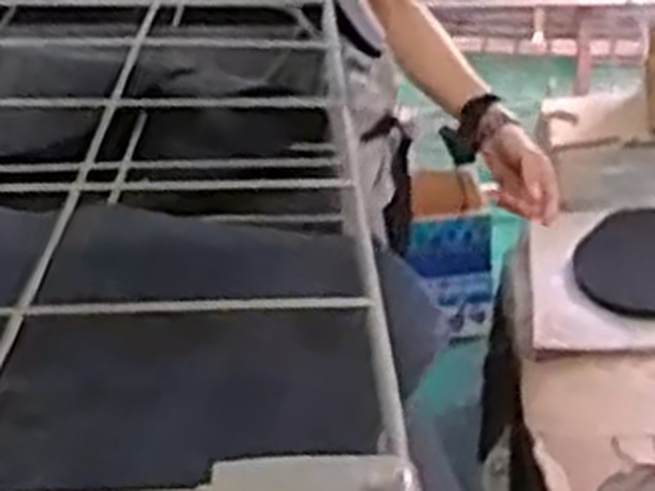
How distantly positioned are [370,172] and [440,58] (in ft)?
0.810

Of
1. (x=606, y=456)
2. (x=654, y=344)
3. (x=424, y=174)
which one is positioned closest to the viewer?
(x=606, y=456)

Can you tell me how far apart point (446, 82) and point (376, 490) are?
66.44 inches

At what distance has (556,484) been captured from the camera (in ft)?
4.407

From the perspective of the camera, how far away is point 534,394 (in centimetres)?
151.8

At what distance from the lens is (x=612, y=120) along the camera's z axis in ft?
7.801

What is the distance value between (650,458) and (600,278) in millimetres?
486

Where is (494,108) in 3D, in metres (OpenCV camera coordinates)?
(0.234, -0.193, 1.766)

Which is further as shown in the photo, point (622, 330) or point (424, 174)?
point (424, 174)

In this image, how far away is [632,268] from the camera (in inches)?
71.84

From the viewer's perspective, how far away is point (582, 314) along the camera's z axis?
5.527 ft

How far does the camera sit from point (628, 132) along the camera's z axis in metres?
2.337

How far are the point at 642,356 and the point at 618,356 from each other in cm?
3.0

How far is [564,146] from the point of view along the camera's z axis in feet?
7.619

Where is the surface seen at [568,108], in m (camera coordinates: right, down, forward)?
(0.471, -0.269, 2.448)

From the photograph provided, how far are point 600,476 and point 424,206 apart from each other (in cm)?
97.1

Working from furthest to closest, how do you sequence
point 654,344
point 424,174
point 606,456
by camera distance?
point 424,174 > point 654,344 > point 606,456

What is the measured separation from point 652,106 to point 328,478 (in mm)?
2146

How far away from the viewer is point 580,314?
1680 mm

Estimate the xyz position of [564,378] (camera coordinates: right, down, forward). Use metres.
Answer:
(0.291, 0.164, 1.534)

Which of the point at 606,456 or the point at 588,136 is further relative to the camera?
the point at 588,136

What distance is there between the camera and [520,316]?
1731 millimetres
